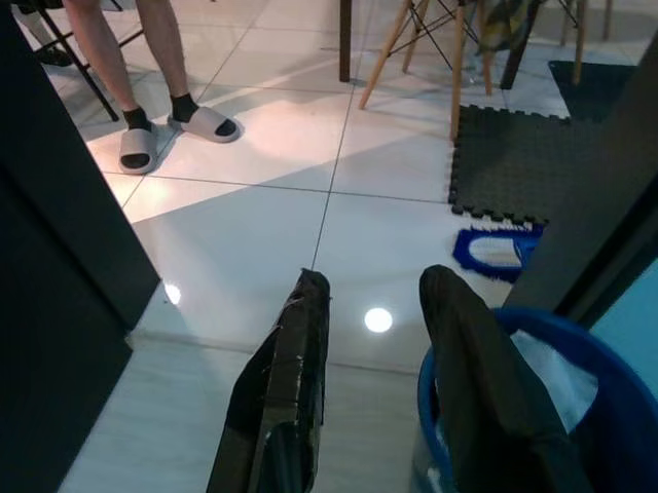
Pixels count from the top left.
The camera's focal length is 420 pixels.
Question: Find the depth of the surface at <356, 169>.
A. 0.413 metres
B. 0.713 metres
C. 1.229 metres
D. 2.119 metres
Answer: C

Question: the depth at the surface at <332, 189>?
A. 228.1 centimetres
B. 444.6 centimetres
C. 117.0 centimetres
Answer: C

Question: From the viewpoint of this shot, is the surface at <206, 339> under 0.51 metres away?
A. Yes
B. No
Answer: B

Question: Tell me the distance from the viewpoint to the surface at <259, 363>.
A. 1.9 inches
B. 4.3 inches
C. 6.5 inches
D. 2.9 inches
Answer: D

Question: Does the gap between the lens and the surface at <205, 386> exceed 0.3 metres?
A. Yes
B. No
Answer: A

